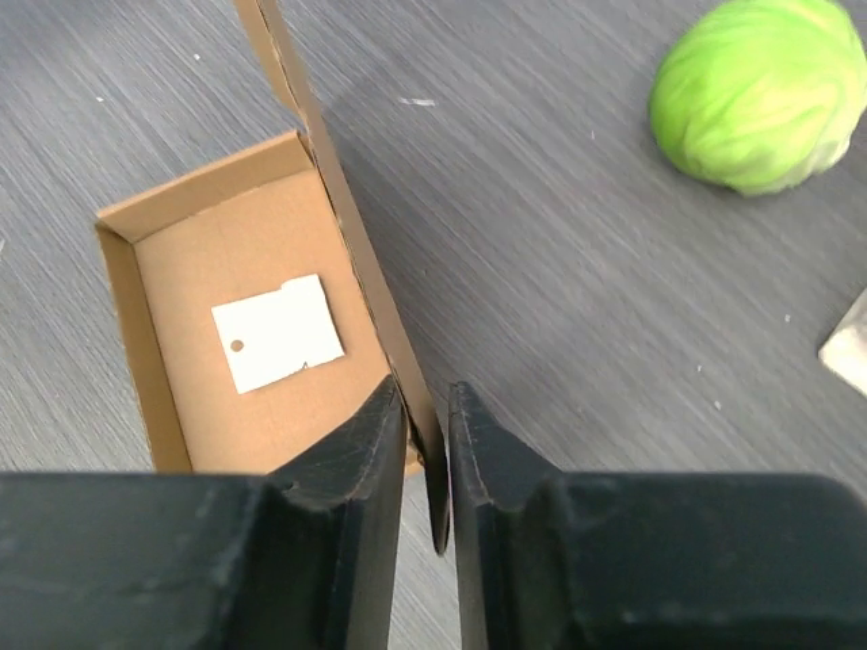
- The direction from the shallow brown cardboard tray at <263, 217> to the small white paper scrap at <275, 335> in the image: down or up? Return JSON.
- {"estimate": "down"}
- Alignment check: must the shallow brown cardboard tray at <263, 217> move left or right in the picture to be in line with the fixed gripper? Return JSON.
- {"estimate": "right"}
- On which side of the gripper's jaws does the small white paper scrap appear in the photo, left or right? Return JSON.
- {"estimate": "left"}
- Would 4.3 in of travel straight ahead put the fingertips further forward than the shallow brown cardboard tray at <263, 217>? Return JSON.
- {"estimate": false}
